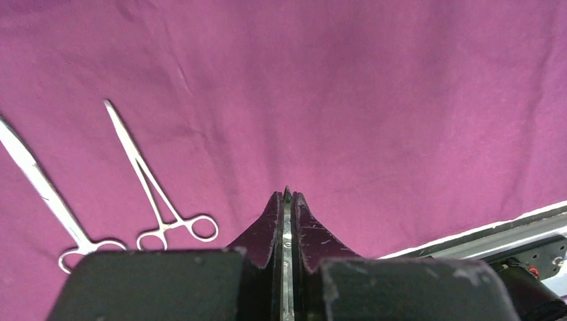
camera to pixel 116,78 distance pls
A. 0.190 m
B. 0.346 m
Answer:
A
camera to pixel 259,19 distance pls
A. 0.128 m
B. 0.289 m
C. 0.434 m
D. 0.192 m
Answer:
D
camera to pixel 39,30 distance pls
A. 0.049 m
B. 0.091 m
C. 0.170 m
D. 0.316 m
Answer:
C
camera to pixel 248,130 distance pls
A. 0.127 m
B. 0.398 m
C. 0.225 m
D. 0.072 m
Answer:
C
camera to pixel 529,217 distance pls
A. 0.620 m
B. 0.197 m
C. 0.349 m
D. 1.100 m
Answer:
C
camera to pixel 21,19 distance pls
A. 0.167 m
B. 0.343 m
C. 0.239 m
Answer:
A
